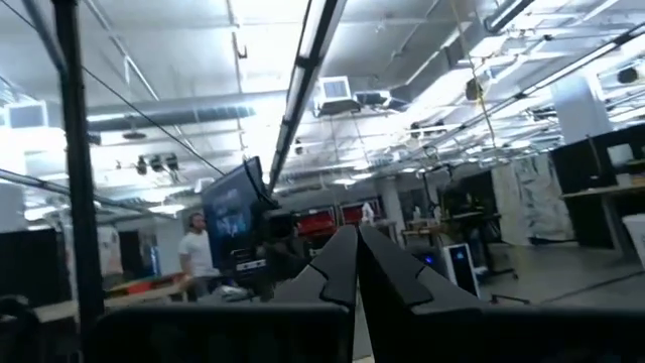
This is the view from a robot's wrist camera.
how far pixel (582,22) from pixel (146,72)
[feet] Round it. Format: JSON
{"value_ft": 16}

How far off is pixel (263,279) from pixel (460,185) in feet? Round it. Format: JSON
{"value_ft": 15}

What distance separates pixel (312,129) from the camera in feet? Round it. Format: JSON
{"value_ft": 16}

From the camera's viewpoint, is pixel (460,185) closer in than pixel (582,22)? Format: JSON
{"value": false}

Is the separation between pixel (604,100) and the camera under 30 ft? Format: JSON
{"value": true}

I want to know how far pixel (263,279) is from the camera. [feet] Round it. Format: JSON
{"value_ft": 2}

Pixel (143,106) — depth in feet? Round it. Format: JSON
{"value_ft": 12}

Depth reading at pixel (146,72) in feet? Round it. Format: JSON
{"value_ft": 11}

